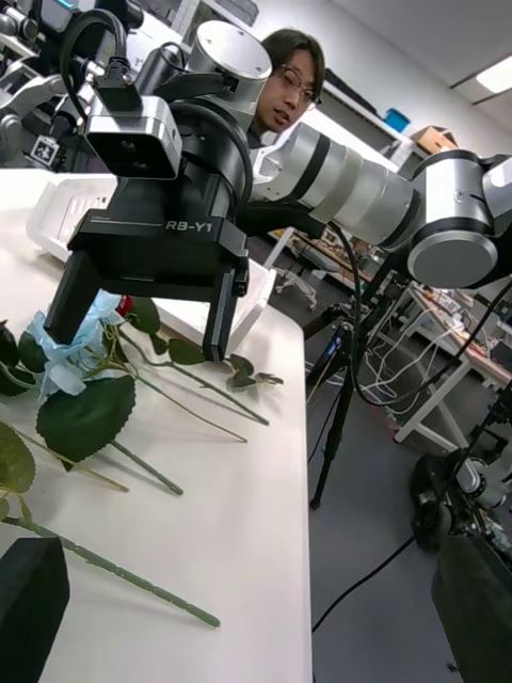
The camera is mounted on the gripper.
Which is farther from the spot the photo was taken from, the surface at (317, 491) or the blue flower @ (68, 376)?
The surface at (317, 491)

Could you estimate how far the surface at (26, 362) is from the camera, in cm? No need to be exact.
Around 40cm

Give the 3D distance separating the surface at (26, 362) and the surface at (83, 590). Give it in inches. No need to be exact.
Around 8in

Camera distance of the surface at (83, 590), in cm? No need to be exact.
Around 30cm

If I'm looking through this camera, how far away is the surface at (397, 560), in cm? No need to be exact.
Around 175cm

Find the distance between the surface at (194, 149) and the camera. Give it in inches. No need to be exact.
Around 11in

